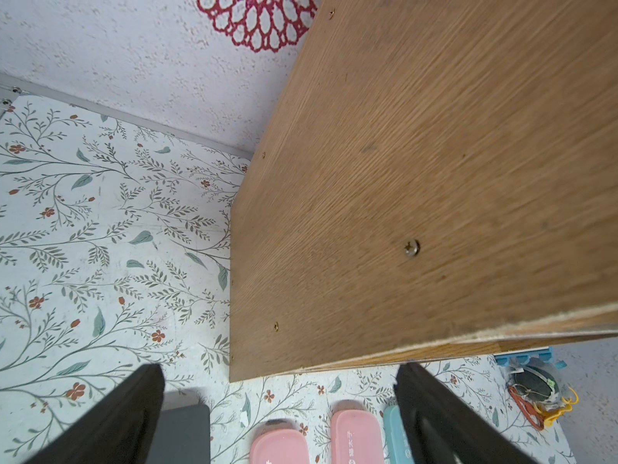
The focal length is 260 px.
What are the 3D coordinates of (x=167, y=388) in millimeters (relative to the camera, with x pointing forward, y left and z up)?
(295, 169, -174)

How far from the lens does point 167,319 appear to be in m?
0.326

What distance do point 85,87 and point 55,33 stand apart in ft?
0.246

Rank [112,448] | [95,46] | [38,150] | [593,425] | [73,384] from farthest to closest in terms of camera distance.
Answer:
[593,425] → [95,46] → [38,150] → [73,384] → [112,448]

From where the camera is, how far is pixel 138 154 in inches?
16.01

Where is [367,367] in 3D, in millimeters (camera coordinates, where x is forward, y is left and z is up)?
(437, -93, -209)

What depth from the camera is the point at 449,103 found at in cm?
10.9

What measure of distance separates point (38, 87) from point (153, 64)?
184 millimetres

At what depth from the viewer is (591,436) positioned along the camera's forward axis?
57.3 cm

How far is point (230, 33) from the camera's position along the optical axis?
37.4cm

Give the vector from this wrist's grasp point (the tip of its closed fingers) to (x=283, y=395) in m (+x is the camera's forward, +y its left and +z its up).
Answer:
(0.261, 0.028, -0.161)

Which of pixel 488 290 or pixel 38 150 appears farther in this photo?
pixel 38 150

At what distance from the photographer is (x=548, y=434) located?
0.577 metres

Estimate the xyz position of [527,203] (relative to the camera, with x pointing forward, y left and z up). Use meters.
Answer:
(0.083, -0.064, 0.008)

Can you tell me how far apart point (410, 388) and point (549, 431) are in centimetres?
75.0

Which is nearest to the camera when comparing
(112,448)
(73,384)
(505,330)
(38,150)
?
(112,448)

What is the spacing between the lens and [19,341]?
0.249 meters

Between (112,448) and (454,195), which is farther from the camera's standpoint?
(454,195)

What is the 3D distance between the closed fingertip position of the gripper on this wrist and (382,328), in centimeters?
5.2

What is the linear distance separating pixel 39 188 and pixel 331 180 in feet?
1.313

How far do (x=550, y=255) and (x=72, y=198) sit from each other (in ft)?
1.542

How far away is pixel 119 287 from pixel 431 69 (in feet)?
1.248

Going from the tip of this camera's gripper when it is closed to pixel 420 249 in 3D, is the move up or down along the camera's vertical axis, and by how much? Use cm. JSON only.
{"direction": "up", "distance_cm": 4.3}

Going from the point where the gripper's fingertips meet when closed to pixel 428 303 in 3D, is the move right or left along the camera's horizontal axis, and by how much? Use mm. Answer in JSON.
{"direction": "right", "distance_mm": 55}

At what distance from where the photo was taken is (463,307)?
0.311ft

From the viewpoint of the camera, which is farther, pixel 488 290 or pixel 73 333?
pixel 73 333

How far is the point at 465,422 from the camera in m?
0.069
